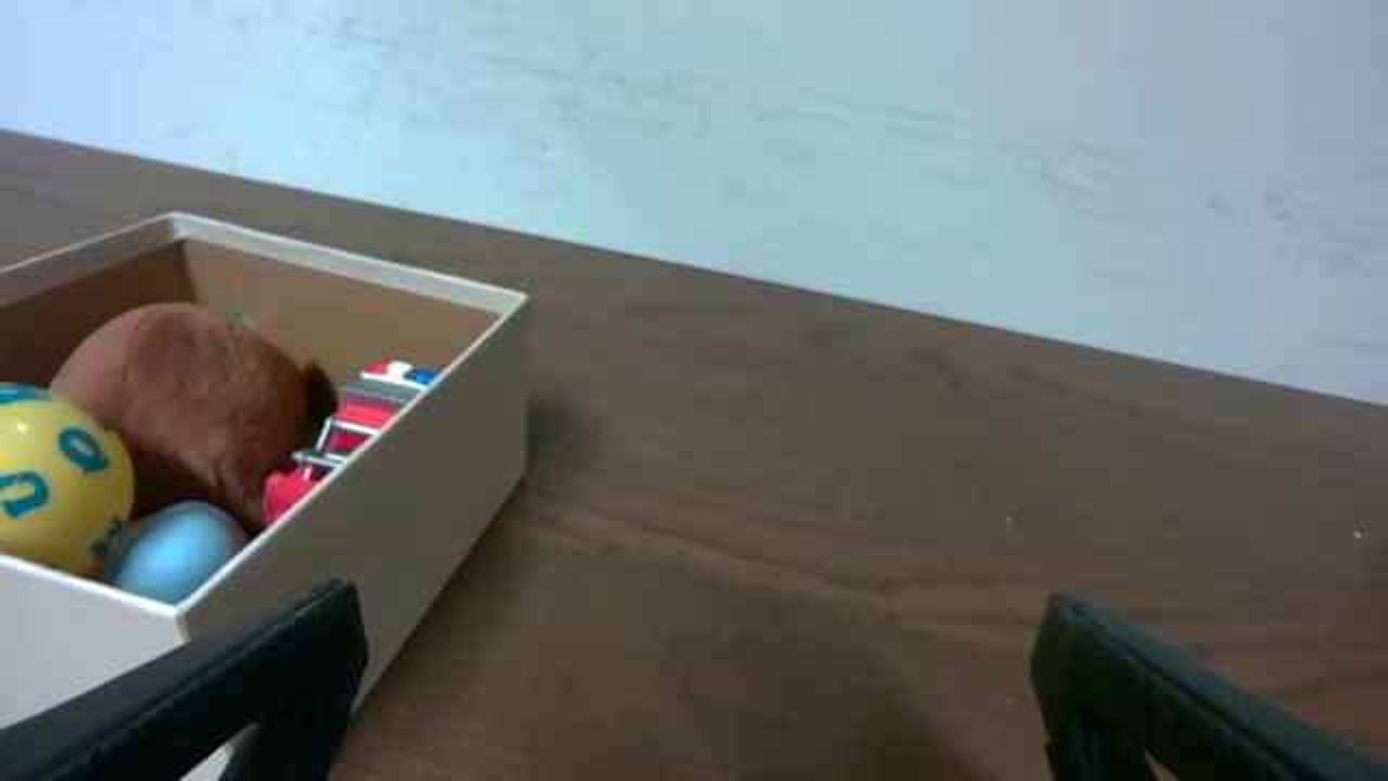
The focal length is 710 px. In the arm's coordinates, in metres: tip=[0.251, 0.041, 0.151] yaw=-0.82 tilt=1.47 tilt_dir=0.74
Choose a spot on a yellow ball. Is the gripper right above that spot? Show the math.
Yellow ball: at (66, 458)
Where the gripper would land: below the picture
Gap right in the picture ≈ -0.178 m
Gap up in the picture ≈ 0.100 m
Picture right, in the arm's axes = (cos(yaw), sin(yaw)) = (cos(-0.82), sin(-0.82)) = (0.682, -0.731)
Picture up, in the arm's axes = (-sin(yaw), cos(yaw)) = (0.731, 0.682)
Move = gap right × picture right + gap up × picture up = -0.178 × (0.682, -0.731) + 0.100 × (0.731, 0.682) = (-0.048, 0.198) m
Goal = tip + move = (0.251, 0.041) + (-0.048, 0.198) = (0.203, 0.239) m
Distance to move = √((-0.048)² + 0.198²) = 0.204 m
Lined up (within 0.02 m)? 0.204 ≥ 0.02, so no
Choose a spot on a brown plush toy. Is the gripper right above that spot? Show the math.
Brown plush toy: at (209, 402)
Where the gripper would land: below the picture
Gap right in the picture ≈ -0.174 m
Gap up in the picture ≈ 0.157 m
Picture right, in the arm's axes = (cos(yaw), sin(yaw)) = (cos(-0.82), sin(-0.82)) = (0.682, -0.731)
Picture up, in the arm's axes = (-sin(yaw), cos(yaw)) = (0.731, 0.682)
Move = gap right × picture right + gap up × picture up = -0.174 × (0.682, -0.731) + 0.157 × (0.731, 0.682) = (-0.004, 0.234) m
Goal = tip + move = (0.251, 0.041) + (-0.004, 0.234) = (0.247, 0.275) m
Distance to move = √((-0.004)² + 0.234²) = 0.234 m
Lined up (within 0.02 m)? 0.234 ≥ 0.02, so no
